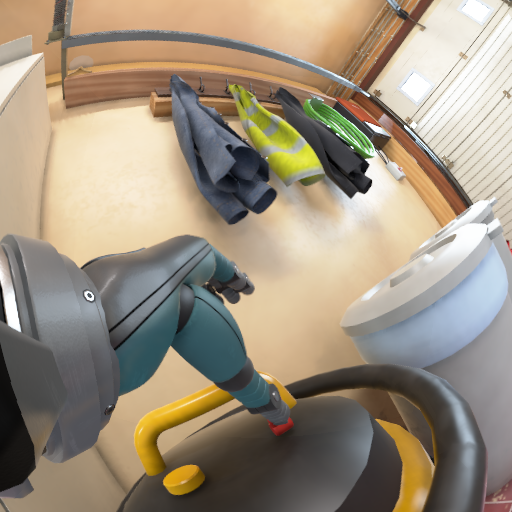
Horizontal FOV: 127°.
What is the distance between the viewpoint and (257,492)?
3.54 inches

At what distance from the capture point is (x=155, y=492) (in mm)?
101

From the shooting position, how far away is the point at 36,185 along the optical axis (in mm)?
472

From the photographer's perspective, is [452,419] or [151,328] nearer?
[151,328]

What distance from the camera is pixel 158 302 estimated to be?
0.068 meters

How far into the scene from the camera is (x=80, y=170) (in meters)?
0.627

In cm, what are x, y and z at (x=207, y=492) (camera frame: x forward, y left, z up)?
(9.4, 3.3, -15.9)

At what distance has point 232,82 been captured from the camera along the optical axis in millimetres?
1171

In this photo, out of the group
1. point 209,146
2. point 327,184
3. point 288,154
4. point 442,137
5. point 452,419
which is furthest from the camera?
point 442,137

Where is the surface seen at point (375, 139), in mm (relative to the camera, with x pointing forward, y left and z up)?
(1653, -1041, 1015)

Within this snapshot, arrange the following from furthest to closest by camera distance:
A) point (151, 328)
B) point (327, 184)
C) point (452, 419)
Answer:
point (327, 184) > point (452, 419) > point (151, 328)

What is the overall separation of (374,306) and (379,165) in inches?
69.90

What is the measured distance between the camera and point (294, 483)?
0.304ft

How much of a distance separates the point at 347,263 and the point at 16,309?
3.087ft

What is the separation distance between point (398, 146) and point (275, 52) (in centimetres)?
144.5

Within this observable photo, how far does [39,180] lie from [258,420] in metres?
0.896

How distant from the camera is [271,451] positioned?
0.424 feet

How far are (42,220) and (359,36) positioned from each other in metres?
3.233

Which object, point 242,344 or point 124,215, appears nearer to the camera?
point 242,344

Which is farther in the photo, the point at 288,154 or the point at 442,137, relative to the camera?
the point at 442,137

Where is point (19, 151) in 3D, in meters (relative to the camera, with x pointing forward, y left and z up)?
(0.329, 0.618, 0.273)

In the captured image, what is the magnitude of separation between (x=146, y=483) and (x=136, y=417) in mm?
357

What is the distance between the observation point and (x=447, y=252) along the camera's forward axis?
10.62 inches
